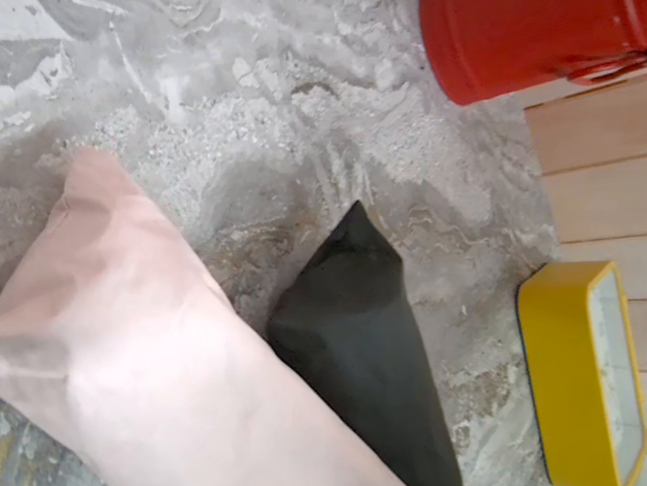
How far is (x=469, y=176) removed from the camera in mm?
425

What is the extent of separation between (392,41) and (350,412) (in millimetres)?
218

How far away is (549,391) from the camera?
468mm

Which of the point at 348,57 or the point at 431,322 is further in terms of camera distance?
the point at 431,322

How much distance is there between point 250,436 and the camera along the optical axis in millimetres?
165

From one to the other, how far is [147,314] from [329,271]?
0.114 m

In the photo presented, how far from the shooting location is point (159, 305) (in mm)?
139

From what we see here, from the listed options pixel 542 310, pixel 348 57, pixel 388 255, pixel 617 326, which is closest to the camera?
pixel 388 255

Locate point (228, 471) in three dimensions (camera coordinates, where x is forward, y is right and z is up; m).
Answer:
(0.161, -0.028, -0.063)

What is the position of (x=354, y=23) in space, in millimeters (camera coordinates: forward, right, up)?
(321, 13, 114)

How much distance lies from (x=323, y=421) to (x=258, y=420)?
3.0 centimetres

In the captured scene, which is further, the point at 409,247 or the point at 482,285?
the point at 482,285

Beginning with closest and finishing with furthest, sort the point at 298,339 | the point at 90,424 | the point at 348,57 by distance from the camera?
the point at 90,424
the point at 298,339
the point at 348,57

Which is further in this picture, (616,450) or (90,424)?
(616,450)

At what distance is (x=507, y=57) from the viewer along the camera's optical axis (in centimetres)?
37.8

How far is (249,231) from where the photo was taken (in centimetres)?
23.6

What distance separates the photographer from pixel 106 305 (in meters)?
0.127

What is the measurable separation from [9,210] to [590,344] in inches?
16.01

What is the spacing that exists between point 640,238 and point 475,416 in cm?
32.1

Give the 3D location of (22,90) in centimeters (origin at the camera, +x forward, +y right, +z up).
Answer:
(15.2, -9.4, 4.6)

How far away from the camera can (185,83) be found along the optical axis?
0.212 m

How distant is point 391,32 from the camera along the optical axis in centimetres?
35.4

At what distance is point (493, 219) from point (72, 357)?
37.6cm
